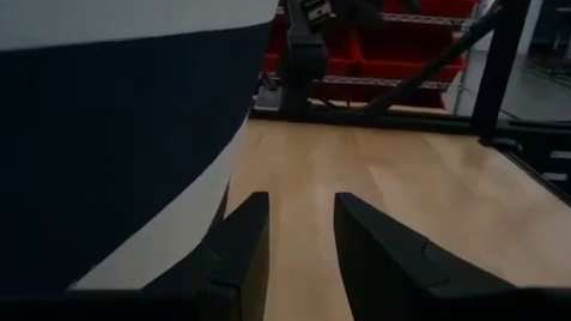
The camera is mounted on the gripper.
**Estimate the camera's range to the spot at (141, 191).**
12.5 cm.

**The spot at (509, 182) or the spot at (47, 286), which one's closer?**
The spot at (47, 286).

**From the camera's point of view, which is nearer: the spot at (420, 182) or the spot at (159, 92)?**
The spot at (159, 92).

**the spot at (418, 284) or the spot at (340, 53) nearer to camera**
The spot at (418, 284).

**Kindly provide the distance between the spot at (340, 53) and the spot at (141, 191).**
201.4 cm.

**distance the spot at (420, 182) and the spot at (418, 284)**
49.9 cm.

